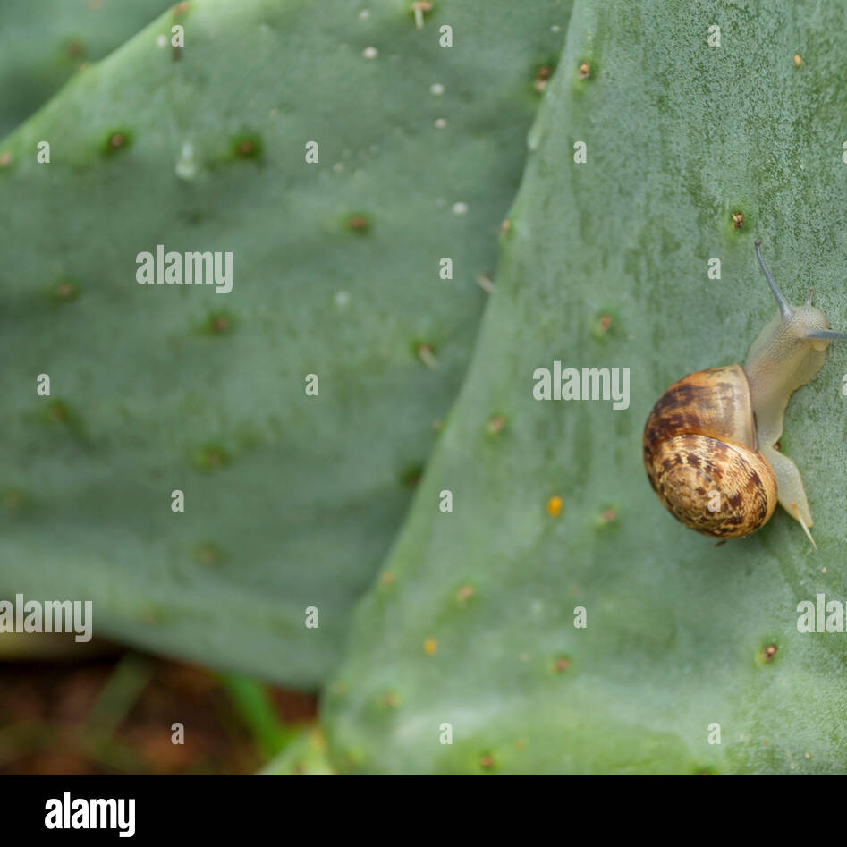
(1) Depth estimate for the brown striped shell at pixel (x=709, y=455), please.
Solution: 25.3 cm
